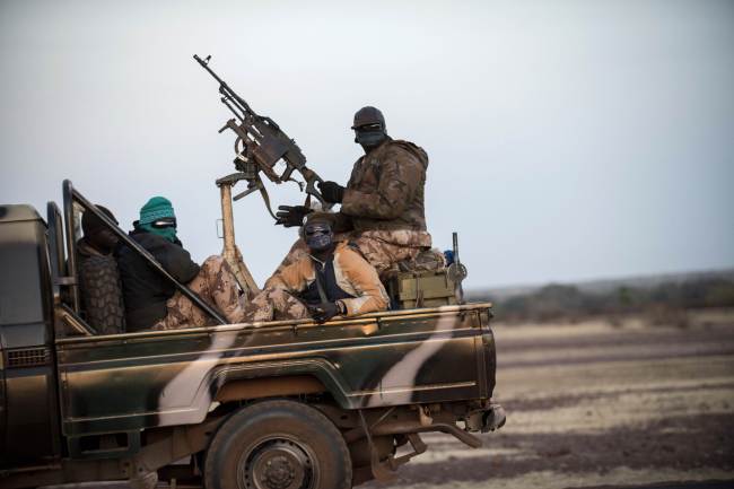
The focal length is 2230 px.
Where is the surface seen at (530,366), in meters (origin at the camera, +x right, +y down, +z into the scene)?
(5.44, 4.06, 74.37)

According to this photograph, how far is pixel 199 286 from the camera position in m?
17.1

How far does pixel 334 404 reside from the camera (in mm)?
17047

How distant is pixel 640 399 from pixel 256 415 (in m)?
33.0

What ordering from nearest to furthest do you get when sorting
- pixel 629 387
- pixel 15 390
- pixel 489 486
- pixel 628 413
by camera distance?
1. pixel 15 390
2. pixel 489 486
3. pixel 628 413
4. pixel 629 387

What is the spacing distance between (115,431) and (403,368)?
7.12 feet

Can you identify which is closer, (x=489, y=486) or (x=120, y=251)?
(x=120, y=251)

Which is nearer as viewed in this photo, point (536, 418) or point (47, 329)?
point (47, 329)

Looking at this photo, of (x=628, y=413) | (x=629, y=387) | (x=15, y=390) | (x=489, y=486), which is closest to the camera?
(x=15, y=390)

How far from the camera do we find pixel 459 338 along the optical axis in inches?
651

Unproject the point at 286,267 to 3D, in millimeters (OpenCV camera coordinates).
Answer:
(-656, 184, 18141)

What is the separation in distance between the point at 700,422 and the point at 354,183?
20801 mm

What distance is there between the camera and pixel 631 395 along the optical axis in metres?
50.4

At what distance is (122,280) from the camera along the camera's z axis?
1697 cm

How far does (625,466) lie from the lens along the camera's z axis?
1210 inches

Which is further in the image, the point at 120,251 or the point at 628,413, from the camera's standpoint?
the point at 628,413

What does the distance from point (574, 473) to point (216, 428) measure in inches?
546

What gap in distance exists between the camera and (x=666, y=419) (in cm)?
4125

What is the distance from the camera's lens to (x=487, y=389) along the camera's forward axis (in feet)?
54.5

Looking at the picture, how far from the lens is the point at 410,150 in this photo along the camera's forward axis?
62.2 feet

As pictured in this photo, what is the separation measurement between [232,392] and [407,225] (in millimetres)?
2893

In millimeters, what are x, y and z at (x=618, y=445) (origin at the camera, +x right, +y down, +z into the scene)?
(3974, 3180, 35312)

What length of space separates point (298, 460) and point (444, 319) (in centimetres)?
150
